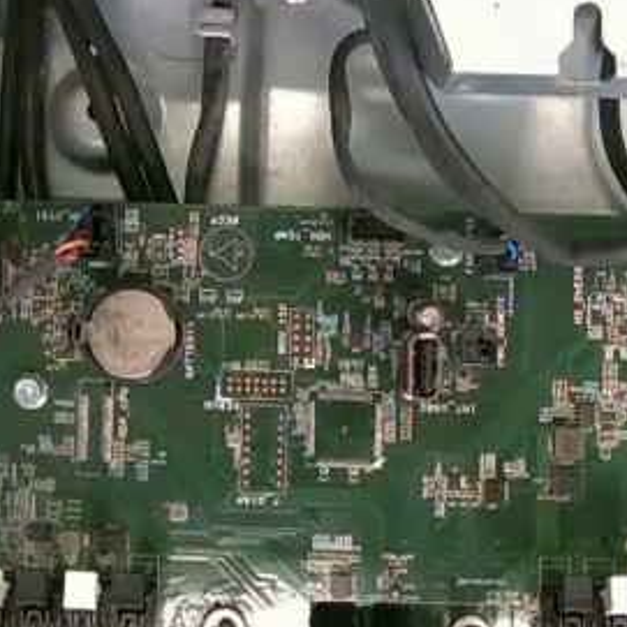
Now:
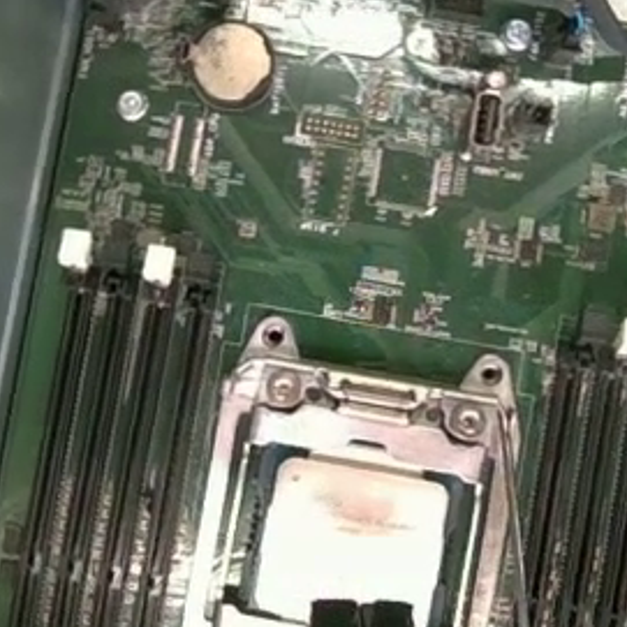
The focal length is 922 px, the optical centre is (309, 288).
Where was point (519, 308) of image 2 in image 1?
[493, 557]
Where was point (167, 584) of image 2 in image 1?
out of view
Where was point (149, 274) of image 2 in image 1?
[71, 602]
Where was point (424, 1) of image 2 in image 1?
[338, 226]
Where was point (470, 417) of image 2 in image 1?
out of view
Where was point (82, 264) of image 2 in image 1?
out of view
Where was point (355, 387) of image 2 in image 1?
out of view
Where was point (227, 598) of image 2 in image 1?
out of view
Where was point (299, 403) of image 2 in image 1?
out of view
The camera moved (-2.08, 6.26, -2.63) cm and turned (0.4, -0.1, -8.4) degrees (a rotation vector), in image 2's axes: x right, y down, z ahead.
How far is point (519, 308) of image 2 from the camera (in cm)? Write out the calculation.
In image 1: (493, 557)
Lens distortion: small
Corrected for the turn = (493, 557) rotated by (-0.4, 0.1, 8.4) degrees = (453, 588)
Disparity in y = 588 - 308 = 280 px
Pixels from centre = 588 - 288 = 300 px
Depth = (focal length * move down - pixels from centre * move ahead) / disparity = (922 * 6.26 - 300 * (-2.63)) / 280 = (5771.72 - (-789)) / 280 = 6560.72 / 280 = 23.4 cm
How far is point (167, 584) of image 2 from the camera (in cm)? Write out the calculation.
In image 1: out of view, so can't triangulate
Depth ~ 22.9 cm
